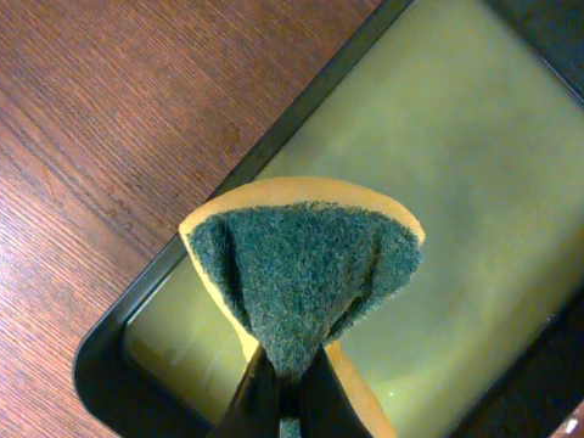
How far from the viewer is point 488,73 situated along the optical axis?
0.203m

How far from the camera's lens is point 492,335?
214 mm

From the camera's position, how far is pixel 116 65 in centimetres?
19.4

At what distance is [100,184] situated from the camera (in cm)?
19.7

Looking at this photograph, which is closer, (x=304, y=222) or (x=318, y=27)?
(x=304, y=222)

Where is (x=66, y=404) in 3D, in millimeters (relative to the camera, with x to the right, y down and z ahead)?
(-118, 97, 204)

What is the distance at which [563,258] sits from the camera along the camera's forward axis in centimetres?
21.4

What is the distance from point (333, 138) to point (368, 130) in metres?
0.018

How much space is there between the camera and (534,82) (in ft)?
0.673

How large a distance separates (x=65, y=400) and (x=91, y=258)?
7.7 cm

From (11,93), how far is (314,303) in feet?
0.643

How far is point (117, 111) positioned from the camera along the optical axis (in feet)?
0.641

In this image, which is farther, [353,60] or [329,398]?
[353,60]

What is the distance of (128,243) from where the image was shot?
7.88 inches

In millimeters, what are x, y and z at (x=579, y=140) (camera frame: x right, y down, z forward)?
(155, -42, 209)

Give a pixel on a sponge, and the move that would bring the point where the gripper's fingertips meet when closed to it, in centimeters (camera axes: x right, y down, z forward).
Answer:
(299, 263), offset (0.2, -2.5, -1.4)

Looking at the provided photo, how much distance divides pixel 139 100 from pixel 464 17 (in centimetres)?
17.0
